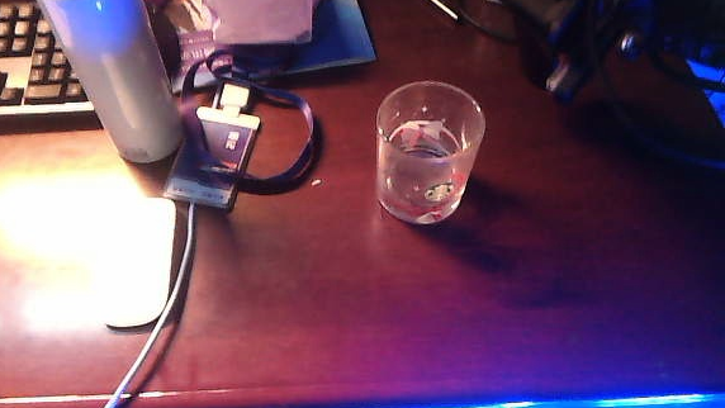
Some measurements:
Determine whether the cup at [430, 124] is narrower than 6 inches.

Yes.

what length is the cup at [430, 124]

4.4 inches.

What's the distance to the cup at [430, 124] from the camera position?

18.0 inches.

